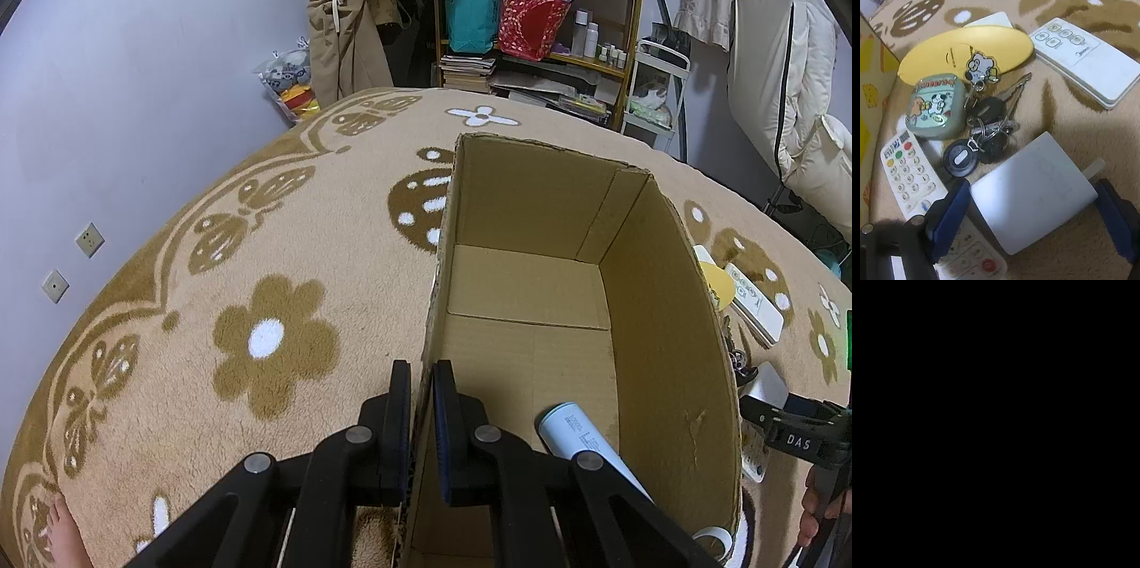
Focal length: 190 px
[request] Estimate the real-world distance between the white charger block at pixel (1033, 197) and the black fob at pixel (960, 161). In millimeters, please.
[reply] 70 mm
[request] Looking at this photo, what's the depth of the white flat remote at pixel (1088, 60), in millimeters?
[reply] 133 mm
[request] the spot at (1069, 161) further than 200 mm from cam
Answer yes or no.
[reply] no
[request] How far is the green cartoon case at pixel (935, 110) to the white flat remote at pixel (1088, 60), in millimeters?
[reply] 129 mm
